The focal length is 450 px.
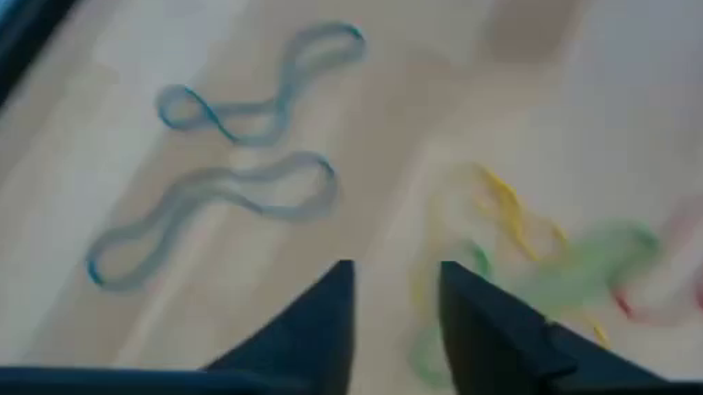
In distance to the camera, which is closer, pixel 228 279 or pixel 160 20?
pixel 228 279

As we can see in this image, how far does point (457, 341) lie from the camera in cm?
9.0

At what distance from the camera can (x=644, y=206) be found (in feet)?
0.787

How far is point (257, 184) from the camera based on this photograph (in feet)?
0.822

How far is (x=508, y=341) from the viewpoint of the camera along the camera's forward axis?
0.221ft

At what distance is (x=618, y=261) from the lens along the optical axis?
233mm

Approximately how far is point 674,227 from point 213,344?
25.0cm

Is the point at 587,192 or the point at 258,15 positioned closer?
the point at 587,192

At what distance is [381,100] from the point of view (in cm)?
26.0

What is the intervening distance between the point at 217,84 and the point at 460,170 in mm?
151

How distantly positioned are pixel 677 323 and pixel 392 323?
0.143 meters

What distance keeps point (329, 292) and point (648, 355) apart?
0.212 m

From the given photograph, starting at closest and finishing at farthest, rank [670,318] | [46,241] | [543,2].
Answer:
[670,318] → [46,241] → [543,2]

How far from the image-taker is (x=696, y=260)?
0.232m

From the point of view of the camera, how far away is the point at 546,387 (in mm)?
57

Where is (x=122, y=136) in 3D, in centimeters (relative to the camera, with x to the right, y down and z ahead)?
(-13.5, -3.6, 26.1)

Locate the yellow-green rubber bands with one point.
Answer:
(575, 272)

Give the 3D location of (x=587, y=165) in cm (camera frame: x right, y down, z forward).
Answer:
(12.9, -1.8, 24.6)
